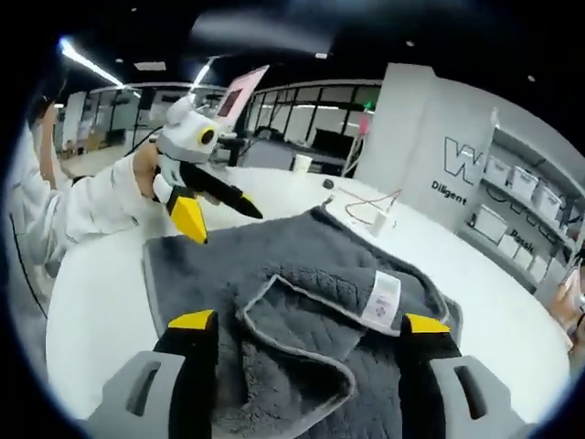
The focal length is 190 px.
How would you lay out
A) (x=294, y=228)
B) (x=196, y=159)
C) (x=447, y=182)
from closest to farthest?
(x=196, y=159) < (x=294, y=228) < (x=447, y=182)

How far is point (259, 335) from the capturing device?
125 millimetres

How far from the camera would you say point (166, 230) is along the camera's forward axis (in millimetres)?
225

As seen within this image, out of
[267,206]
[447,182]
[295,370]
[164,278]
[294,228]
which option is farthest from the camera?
[447,182]

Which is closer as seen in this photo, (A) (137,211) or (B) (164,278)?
(B) (164,278)

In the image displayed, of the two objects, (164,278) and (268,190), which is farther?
(268,190)

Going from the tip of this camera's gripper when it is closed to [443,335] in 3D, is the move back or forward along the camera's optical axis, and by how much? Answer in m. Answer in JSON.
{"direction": "back", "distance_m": 0.060}

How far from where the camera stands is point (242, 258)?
8.69 inches

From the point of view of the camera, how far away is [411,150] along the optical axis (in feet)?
6.67

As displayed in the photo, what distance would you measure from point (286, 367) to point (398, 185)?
2.54 meters

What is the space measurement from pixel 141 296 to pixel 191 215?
0.10 metres

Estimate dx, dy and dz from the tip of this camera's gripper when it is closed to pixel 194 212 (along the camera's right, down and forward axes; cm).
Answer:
(-10.9, -6.9, 2.9)

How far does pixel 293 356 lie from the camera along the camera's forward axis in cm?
11.6

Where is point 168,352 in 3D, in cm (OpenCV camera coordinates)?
(-5.7, 5.4, 5.5)

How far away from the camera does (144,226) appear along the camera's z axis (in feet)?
0.69

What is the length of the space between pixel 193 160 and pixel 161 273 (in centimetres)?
13.9

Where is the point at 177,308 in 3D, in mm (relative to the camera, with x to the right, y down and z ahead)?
(-109, 72, 135)

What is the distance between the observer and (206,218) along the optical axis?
28.8 cm

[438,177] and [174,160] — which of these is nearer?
[174,160]

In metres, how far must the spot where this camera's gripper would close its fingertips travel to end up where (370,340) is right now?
0.08

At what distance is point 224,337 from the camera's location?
0.13 m

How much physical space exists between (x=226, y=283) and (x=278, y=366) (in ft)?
0.33

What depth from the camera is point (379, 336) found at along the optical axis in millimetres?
154

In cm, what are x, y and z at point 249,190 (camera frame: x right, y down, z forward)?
(-12.9, -9.1, 46.8)

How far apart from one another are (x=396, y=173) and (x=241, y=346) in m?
2.58

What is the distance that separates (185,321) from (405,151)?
8.718 feet

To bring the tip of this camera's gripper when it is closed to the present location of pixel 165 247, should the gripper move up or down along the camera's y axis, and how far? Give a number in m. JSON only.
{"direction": "up", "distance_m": 0.032}
